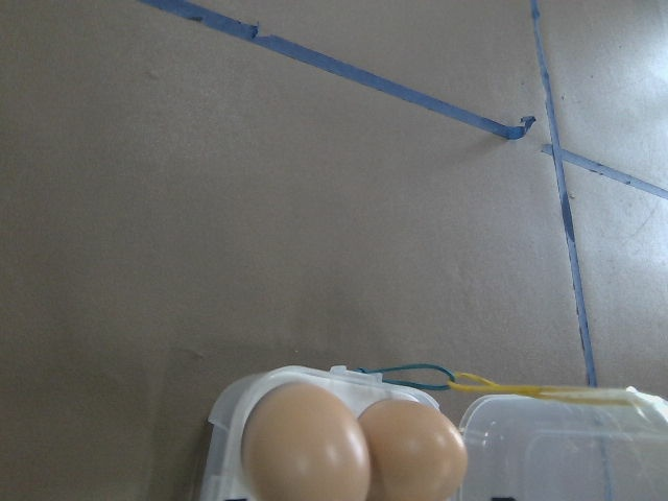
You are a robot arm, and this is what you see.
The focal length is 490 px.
the point at x=262, y=44 depth from viewpoint (cm) = 26
more distant: the point at x=622, y=201 or the point at x=161, y=255 = point at x=622, y=201
the point at x=381, y=268 to the point at x=262, y=44 dist (cm) = 14
measured depth of the point at x=381, y=268 (cm) = 27
the point at x=485, y=182 range from camera (cm) = 34
